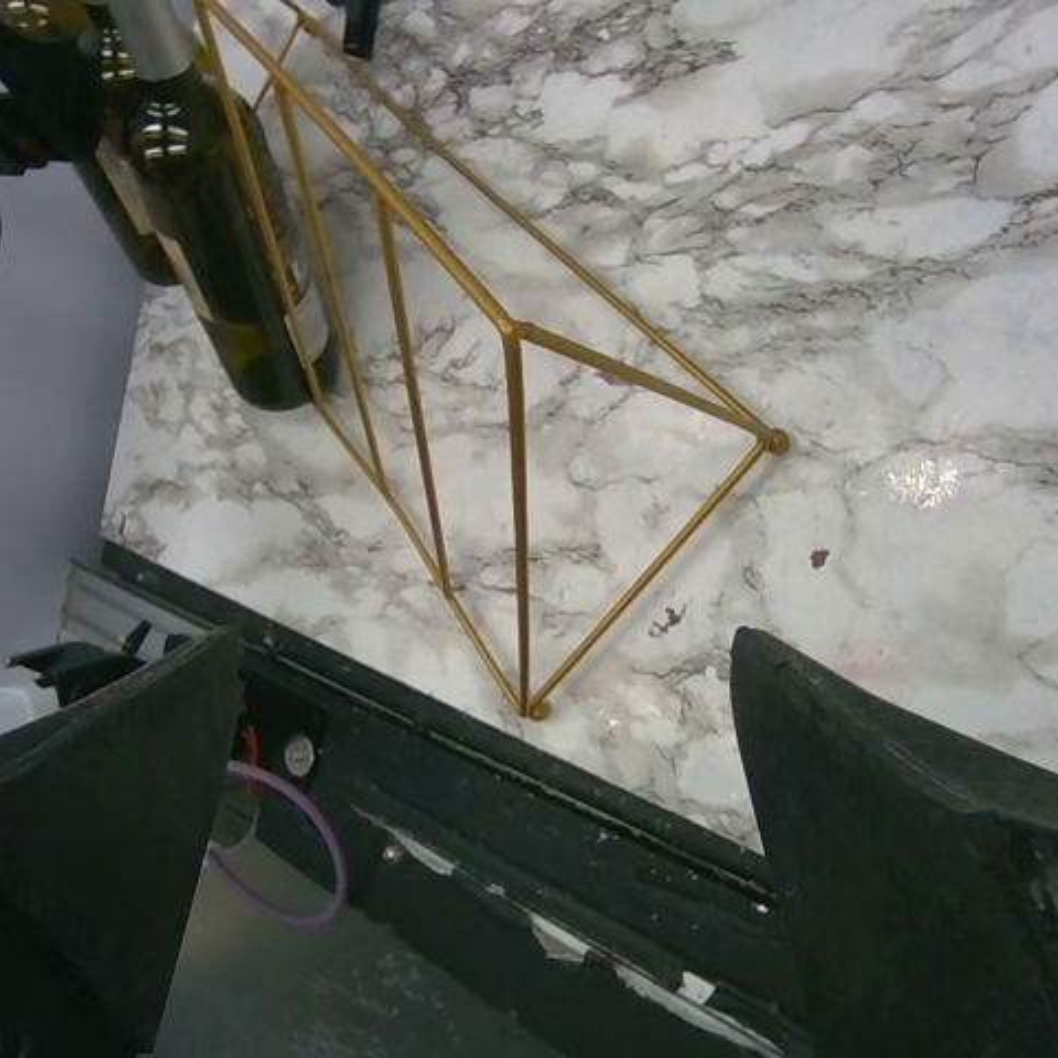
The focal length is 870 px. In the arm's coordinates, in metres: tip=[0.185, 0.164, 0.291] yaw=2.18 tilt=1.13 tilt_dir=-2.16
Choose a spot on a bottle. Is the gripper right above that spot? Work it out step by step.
Bottle: at (184, 153)
Spot straight below the gripper: (909, 644)
Error right in the picture ≈ -0.283 m
Error up in the picture ≈ 0.251 m
Picture right, in the arm's axes = (cos(yaw), sin(yaw)) = (cos(2.18), sin(2.18)) = (-0.572, 0.820)
Picture up, in the arm's axes = (-sin(yaw), cos(yaw)) = (-0.820, -0.572)
Move = error right * picture right + error up * picture up = -0.283 * (-0.572, 0.820) + 0.251 * (-0.820, -0.572) = (-0.044, -0.376) m
Target = tip + move = (0.185, 0.164) + (-0.044, -0.376) = (0.141, -0.212) m
Distance to move = sqrt((-0.044)^2 + (-0.376)^2) = 0.379 m
Lined up (within 0.02 m)? 0.379 >= 0.02, so no
